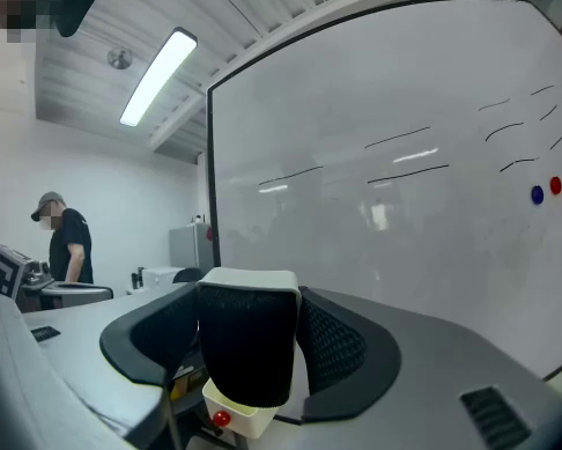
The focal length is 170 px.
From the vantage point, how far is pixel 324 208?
0.972 ft

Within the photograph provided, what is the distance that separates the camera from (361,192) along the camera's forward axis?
0.896ft

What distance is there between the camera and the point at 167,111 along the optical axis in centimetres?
167.0

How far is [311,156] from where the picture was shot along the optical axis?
11.95 inches

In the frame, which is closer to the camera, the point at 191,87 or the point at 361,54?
the point at 361,54

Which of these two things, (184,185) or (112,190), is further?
(184,185)

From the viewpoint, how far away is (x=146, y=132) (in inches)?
74.22

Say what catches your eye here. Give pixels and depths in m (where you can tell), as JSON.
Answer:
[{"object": "eraser", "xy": [249, 348], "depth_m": 0.099}, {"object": "box", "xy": [242, 414]}]

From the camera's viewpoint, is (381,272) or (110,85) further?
(110,85)

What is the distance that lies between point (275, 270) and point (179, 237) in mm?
2313

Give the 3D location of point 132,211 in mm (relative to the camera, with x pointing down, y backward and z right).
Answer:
(-123, -1840, -1983)

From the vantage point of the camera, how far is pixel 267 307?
0.101 metres

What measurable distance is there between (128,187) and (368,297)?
2.742 metres

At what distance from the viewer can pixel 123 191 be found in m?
1.727

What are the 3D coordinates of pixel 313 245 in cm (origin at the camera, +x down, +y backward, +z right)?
(3.6, -30.3, 5.6)

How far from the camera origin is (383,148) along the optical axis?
25.6cm

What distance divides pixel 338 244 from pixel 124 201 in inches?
102.96

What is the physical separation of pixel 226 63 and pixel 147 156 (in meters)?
1.818
